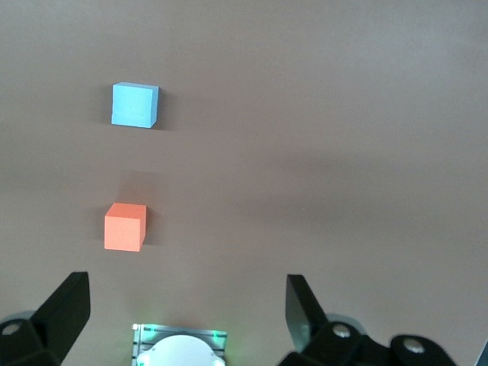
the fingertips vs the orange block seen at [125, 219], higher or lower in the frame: Lower.
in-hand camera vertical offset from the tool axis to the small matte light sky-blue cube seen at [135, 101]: Up 10.7cm.
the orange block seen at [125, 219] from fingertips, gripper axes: Left 13.3cm, down 8.7cm, forward 39.6cm.
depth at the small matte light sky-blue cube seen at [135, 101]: 50.7cm.
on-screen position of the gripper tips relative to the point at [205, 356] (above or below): Above.
